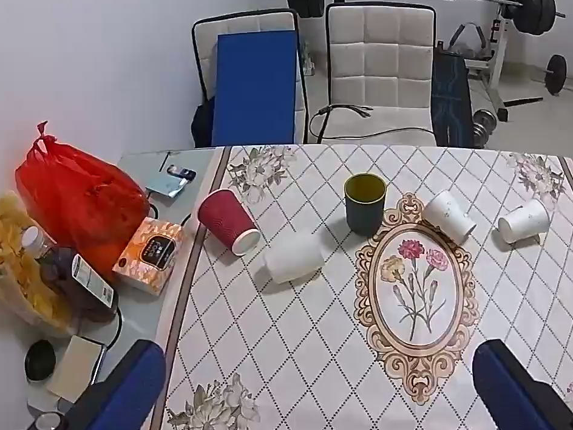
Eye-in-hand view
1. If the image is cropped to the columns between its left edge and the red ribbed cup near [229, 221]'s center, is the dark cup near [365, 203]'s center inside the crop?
No.
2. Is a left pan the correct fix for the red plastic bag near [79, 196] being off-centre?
Yes.
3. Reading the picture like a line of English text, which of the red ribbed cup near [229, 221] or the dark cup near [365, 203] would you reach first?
The red ribbed cup.
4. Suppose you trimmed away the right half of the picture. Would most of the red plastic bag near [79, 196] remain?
Yes.
